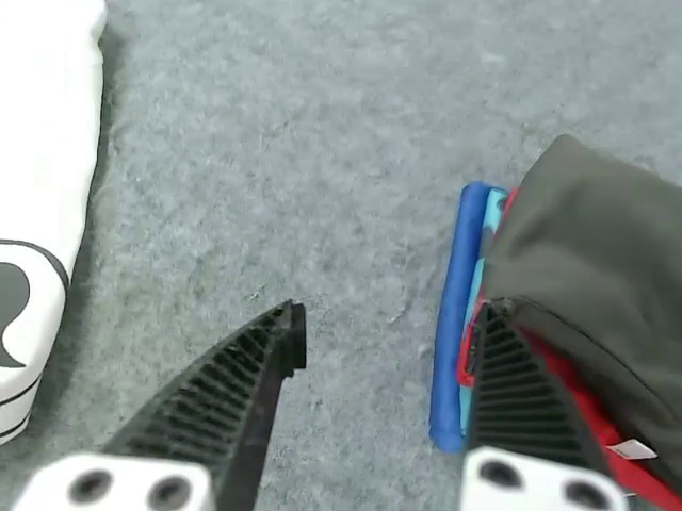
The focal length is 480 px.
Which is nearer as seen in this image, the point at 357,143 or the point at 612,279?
the point at 612,279

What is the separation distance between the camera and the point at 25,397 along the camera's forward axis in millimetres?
250

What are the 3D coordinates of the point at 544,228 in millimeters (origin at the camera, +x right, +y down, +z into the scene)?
(105, -11, 245)

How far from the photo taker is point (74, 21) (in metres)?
0.310

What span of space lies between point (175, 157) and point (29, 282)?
0.351ft

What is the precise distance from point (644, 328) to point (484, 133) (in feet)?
0.498

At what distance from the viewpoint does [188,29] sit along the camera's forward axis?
0.313 meters

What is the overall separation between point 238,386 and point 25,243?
0.785 ft

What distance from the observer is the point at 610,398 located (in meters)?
0.221

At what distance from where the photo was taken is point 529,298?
0.212 m

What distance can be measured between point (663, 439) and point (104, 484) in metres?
0.228

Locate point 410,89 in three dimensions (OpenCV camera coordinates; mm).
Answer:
(50, -105, 318)

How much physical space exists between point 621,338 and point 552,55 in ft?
0.680

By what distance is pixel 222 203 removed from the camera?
0.964 ft

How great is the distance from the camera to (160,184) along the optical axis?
293 millimetres

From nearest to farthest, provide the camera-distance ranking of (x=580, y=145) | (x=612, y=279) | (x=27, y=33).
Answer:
1. (x=612, y=279)
2. (x=580, y=145)
3. (x=27, y=33)

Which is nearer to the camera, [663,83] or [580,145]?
[580,145]

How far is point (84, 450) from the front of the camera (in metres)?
0.264

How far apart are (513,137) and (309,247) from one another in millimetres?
152

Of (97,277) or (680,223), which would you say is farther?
(97,277)

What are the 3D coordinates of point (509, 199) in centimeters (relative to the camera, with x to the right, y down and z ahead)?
(10.1, -2.9, 28.0)

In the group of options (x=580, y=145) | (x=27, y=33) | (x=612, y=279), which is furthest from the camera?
(x=27, y=33)

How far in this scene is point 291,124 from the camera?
307 millimetres
